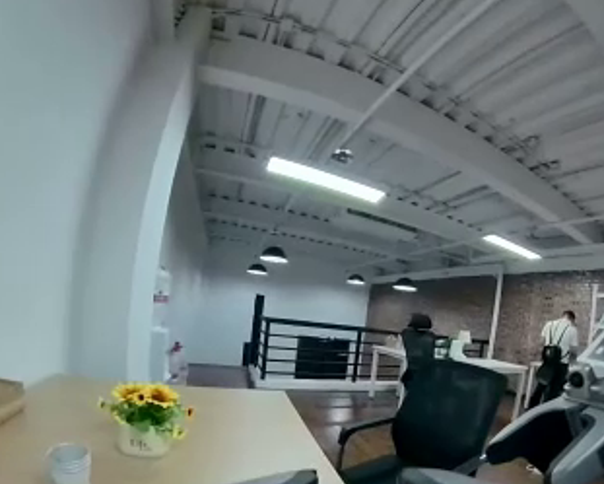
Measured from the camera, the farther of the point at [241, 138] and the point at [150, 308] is the point at [241, 138].
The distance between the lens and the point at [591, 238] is 2.75 metres.
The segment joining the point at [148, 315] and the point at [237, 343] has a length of 3.11 metres.
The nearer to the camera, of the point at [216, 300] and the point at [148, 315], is the point at [148, 315].
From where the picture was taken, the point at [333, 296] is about 4.80 metres away.
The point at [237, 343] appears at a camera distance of 4.59 metres.
